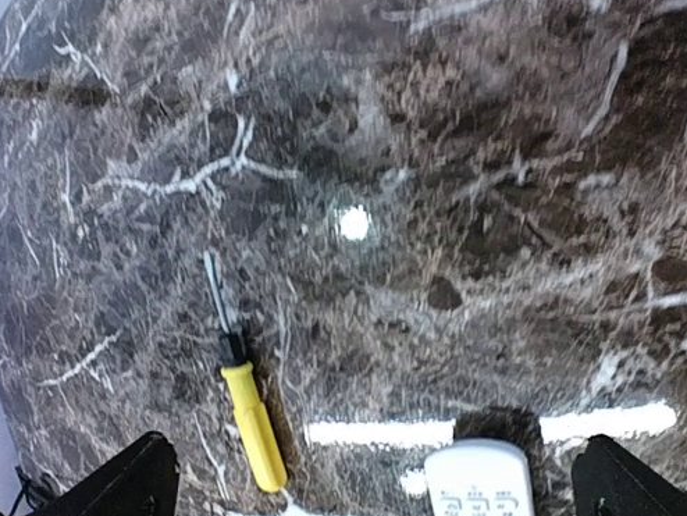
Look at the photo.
Q: Would shoving the white remote control leftward bring it closer to the middle of the picture?
A. yes
B. no
A: A.
Q: If the white remote control were shoved to the right across the picture, would it head toward the middle or the edge?
A. the middle
B. the edge
A: B.
